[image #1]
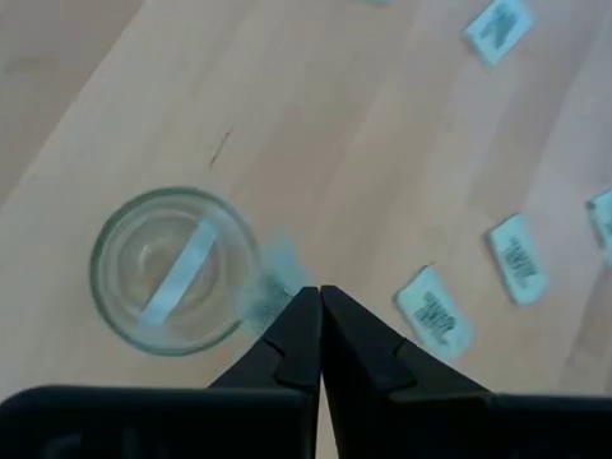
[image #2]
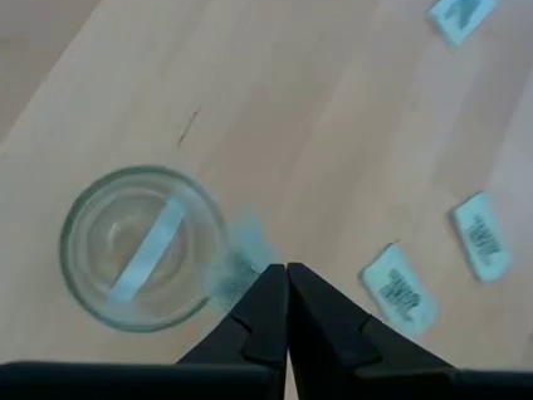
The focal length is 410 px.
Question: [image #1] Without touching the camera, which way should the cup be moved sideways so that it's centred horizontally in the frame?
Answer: right

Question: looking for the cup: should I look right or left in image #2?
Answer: left

